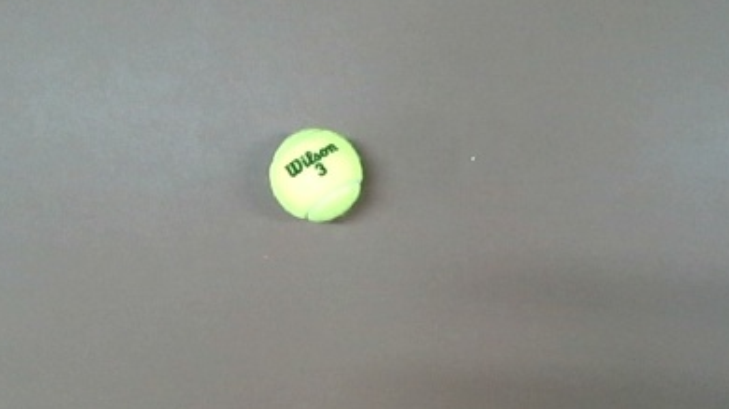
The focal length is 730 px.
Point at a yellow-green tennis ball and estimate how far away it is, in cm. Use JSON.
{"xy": [314, 167], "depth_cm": 51.6}
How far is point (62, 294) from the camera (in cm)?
59.8
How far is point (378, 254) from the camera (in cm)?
58.8
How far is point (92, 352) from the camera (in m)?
0.60
